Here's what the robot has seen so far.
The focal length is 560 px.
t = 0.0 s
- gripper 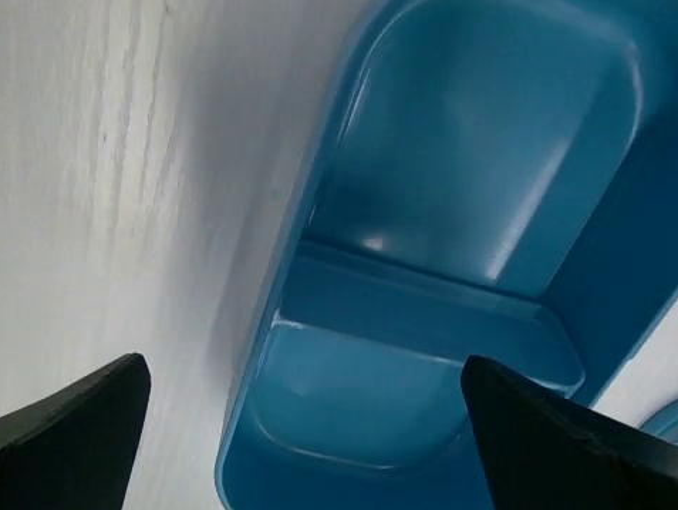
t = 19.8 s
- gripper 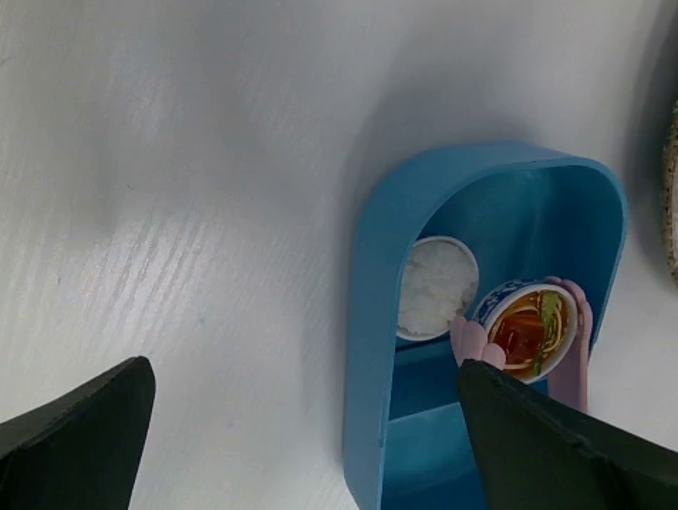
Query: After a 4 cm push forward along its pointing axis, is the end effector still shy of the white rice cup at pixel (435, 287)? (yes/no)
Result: Yes
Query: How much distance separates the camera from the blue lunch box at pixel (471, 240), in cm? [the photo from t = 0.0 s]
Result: 17.8
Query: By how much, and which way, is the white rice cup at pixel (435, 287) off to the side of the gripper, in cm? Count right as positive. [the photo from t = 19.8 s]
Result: 4.6
